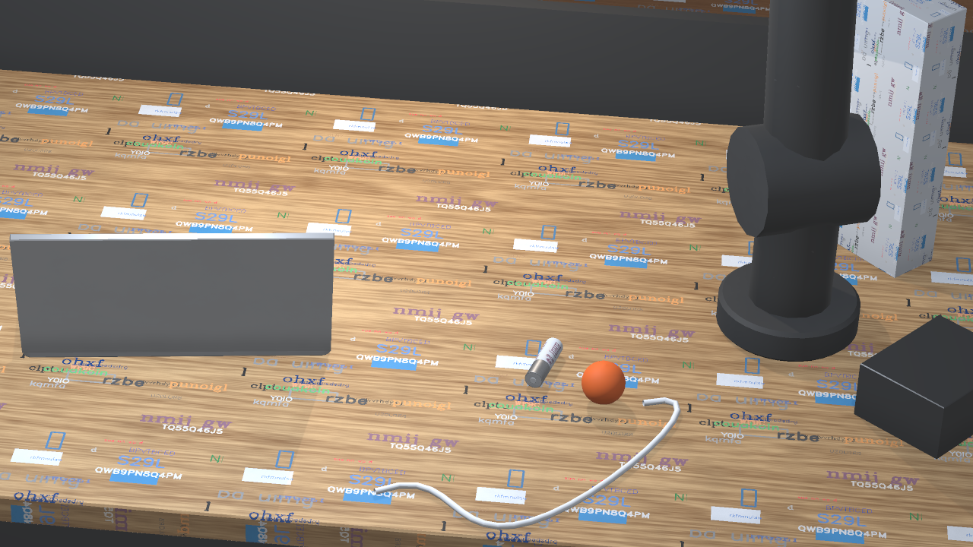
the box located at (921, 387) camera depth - 2.91m
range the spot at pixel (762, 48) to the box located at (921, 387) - 0.62m
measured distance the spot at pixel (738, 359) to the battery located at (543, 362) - 0.20m
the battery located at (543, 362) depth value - 3.00m
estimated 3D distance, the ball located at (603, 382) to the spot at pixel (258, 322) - 0.34m
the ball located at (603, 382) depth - 2.95m
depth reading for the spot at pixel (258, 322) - 2.97m
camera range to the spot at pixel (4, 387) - 2.96m
